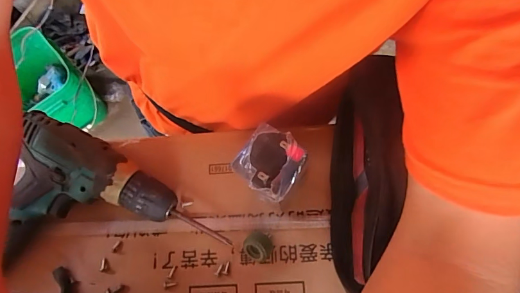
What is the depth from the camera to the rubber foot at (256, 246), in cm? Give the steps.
Edges: (258, 230), (258, 262)
Real span across the line of sight ≈ 3.2 cm
Span in pixels = 262 − 230 = 32 px
Focal length ≈ 360 px
Distance = focal length × real span ÷ span in pixels = 360 × 3.2 ÷ 32 = 36.0 cm
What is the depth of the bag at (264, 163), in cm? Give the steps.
Edges: (291, 134), (251, 188)
Real span across the line of sight ≈ 5.4 cm
Span in pixels = √((291 − 251)² + (188 − 134)²) = 67 px
Distance = focal length × real span ÷ span in pixels = 360 × 5.4 ÷ 67 = 29.0 cm
